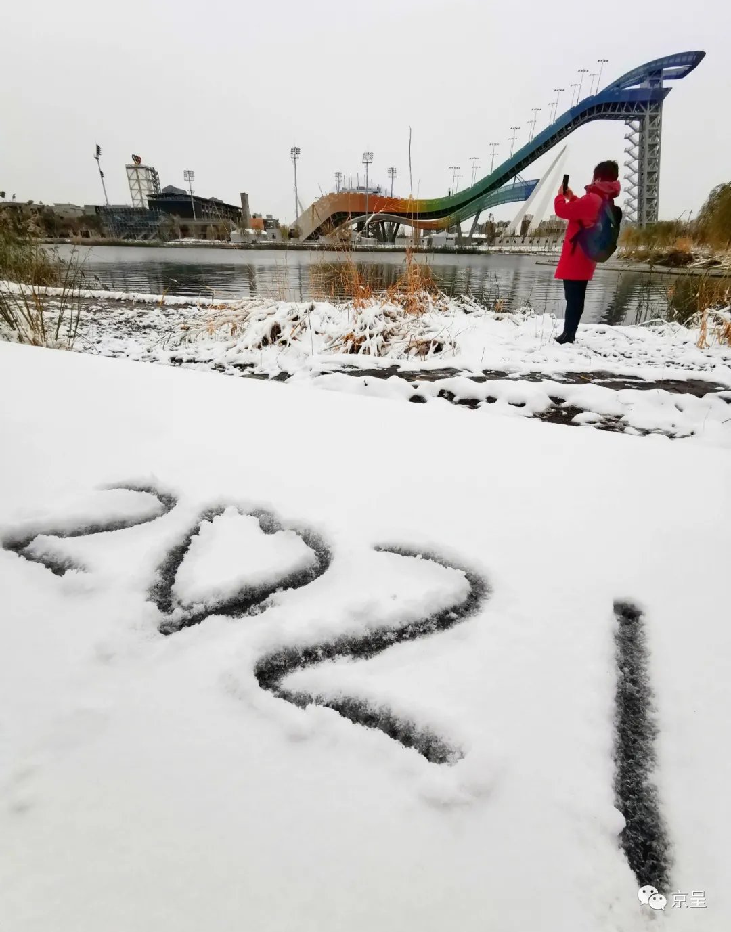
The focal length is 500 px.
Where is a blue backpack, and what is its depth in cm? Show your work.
Position in the image: (600, 234)
Edges: (587, 255), (617, 207)
Apparent span = sqrt((617 - 587)^2 + (255 - 207)^2) = 57 px
Real span: about 48.3 cm
Depth = focal length * real span / apparent span = 500 * 48.3 / 57 = 423.7 cm
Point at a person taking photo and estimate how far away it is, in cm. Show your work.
Position in the image: (585, 239)
Edges: (563, 342), (602, 163)
Apparent span = sqrt((602 - 563)^2 + (342 - 163)^2) = 183 px
Real span: about 154.2 cm
Depth = focal length * real span / apparent span = 500 * 154.2 / 183 = 421.3 cm
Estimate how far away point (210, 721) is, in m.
1.076
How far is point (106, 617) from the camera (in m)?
1.229
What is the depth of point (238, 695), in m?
1.114
